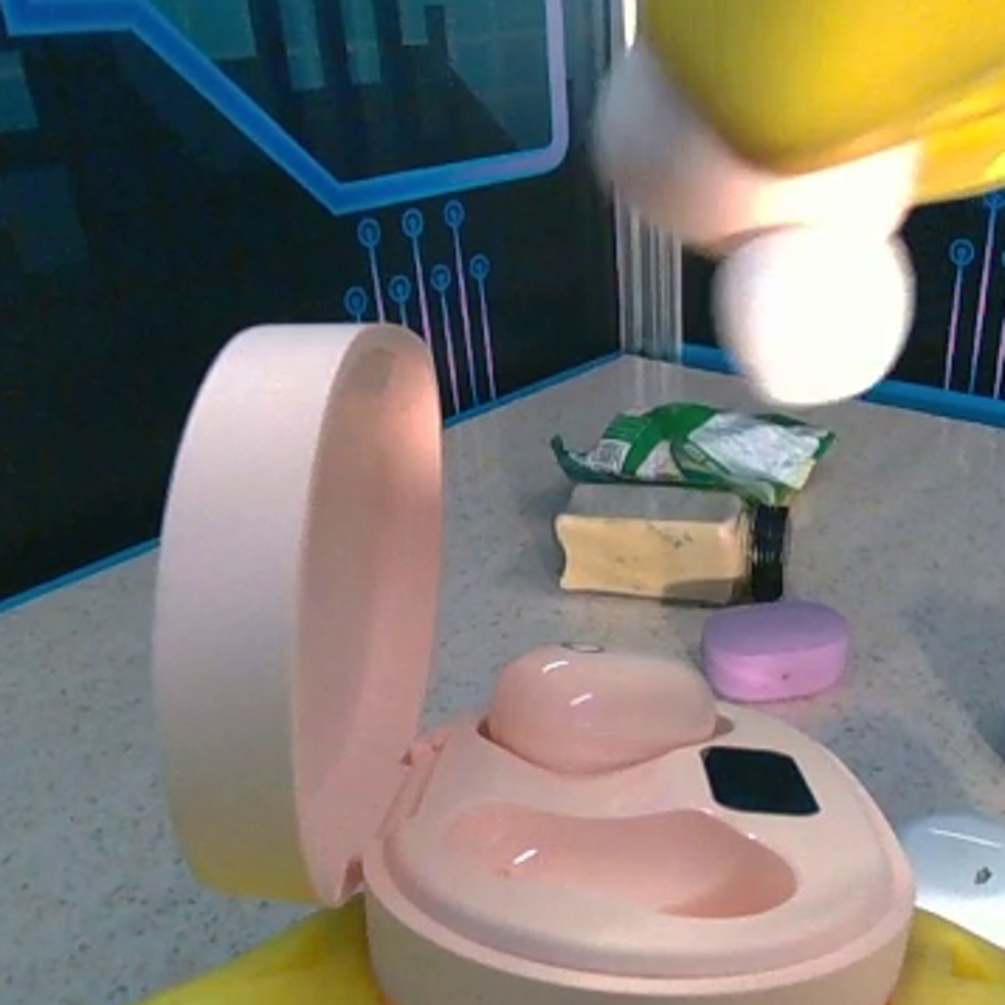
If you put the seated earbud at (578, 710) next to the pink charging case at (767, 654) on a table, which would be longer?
pink charging case
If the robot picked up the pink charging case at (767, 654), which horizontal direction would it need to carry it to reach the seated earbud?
left
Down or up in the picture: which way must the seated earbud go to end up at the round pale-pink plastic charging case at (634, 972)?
down
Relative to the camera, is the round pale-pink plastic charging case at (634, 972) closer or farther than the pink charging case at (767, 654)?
closer
